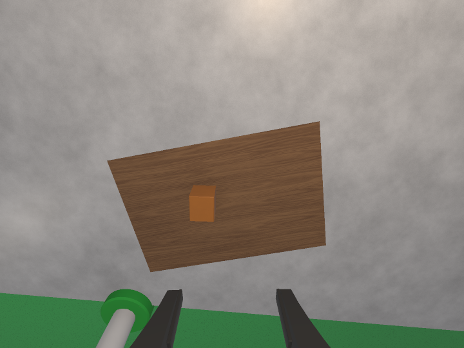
Q: Between the block at (202, 203) and the spot at (369, 259), which lies closer to the gripper fingers?
A: the block at (202, 203)
Q: Is the spot at (258, 145) left or right of the robot hand?
A: right
Q: which way to nudge the arm for the spot at (292, 4), left or right
A: right
Q: What forward advance puts the fingertips level with the spot at (292, 4)?
A: about 223 millimetres
Q: How deep is the spot at (258, 145) relative to the fingertips, in the gripper's pointing direction?
A: about 218 millimetres
